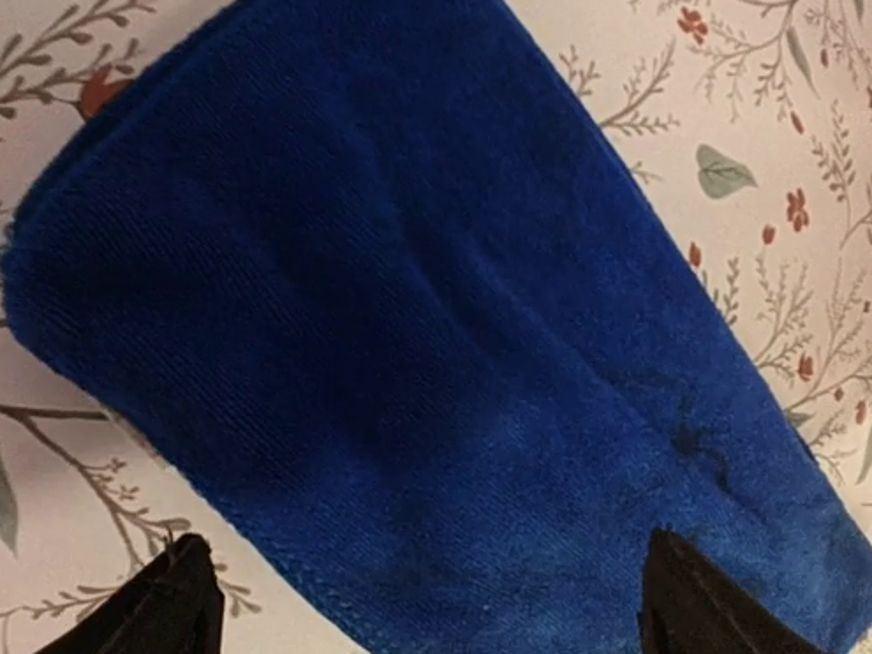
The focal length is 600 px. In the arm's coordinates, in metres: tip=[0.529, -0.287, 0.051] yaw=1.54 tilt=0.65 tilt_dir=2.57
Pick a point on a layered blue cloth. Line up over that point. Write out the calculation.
Layered blue cloth: at (349, 251)
Going straight down, the gripper lands at: (371, 510)
Gap right in the picture ≈ -0.006 m
Gap up in the picture ≈ 0.058 m
Picture right, in the arm's axes = (cos(yaw), sin(yaw)) = (cos(1.54), sin(1.54)) = (0.031, 1.000)
Picture up, in the arm's axes = (-sin(yaw), cos(yaw)) = (-1.000, 0.031)
Move = gap right × picture right + gap up × picture up = -0.006 × (0.031, 1.000) + 0.058 × (-1.000, 0.031) = (-0.058, -0.004) m
Target = tip + move = (0.529, -0.287) + (-0.058, -0.004) = (0.471, -0.291) m
Length of the move = √((-0.058)² + (-0.004)²) = 0.058 m
Already lined up (within 0.02 m)? 0.058 ≥ 0.02, so no
